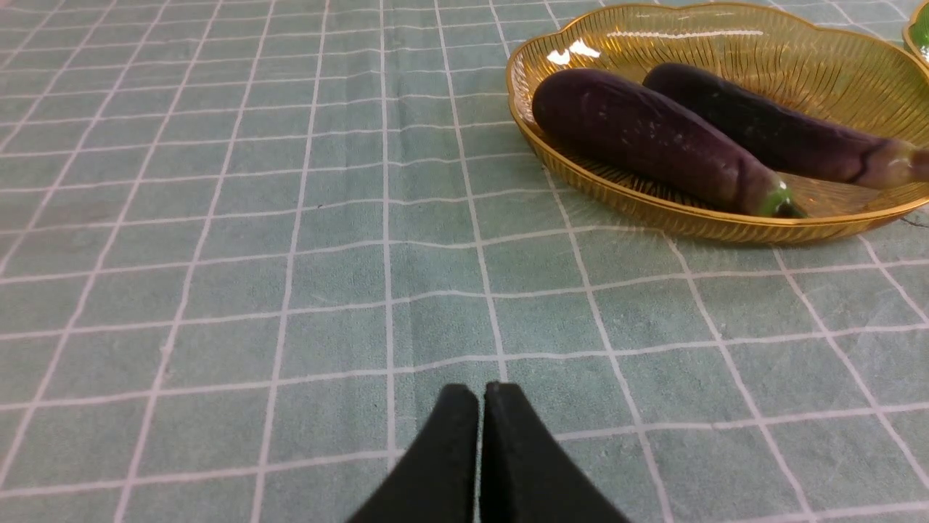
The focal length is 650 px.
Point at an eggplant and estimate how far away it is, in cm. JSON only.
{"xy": [618, 122], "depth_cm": 34.9}
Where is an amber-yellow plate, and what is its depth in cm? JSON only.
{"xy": [840, 75], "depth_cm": 41.7}
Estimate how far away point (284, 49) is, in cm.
49.9
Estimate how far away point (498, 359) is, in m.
0.272
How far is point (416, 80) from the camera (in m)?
0.457
